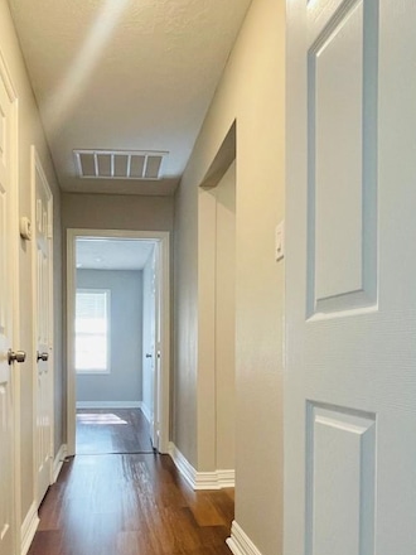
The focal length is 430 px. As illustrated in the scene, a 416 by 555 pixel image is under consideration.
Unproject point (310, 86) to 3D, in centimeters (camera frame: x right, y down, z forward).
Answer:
(21, -39, 107)

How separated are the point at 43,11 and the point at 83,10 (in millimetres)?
165

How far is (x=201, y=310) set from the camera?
112 inches

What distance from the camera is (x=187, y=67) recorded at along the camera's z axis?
2375 mm

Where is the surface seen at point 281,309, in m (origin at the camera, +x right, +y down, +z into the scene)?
(0.24, 0.13, 1.53)

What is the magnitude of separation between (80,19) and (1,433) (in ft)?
5.63

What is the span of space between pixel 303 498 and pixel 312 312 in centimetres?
41

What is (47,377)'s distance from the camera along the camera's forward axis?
103 inches

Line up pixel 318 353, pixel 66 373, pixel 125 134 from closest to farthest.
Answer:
pixel 318 353
pixel 125 134
pixel 66 373

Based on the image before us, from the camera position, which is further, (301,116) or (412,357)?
(301,116)

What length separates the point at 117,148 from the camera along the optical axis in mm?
3163

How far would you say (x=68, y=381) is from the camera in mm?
3529

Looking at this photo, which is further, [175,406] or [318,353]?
[175,406]

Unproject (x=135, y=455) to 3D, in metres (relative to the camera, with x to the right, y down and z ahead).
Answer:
(-0.64, 1.59, 3.55)

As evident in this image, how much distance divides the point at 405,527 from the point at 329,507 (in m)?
0.22

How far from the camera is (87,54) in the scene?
222cm

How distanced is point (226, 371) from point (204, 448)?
1.72 feet

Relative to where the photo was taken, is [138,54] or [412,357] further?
[138,54]

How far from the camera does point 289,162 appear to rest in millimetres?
1143

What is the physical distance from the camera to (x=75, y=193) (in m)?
3.87

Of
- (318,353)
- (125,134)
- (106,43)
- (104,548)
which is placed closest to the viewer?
(318,353)

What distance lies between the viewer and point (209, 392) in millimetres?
2765

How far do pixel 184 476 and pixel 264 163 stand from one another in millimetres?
2209
